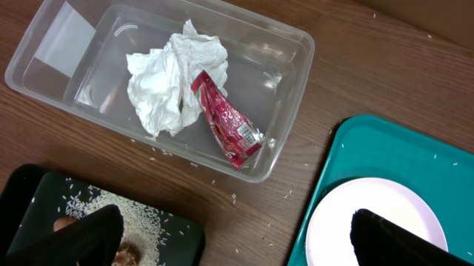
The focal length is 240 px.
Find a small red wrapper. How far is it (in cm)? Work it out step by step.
Position in the image: (238, 137)
Edges: (192, 83), (251, 155)
Apparent size = √((251 - 192)² + (155 - 83)²) = 93 px
True size ≈ 13.1 cm
Distance from the camera = focal length × true size / apparent size = 240 × 13.1 / 93 = 33.8 cm
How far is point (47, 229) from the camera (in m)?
0.339
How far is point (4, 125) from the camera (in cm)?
36.6
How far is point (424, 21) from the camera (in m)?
0.384
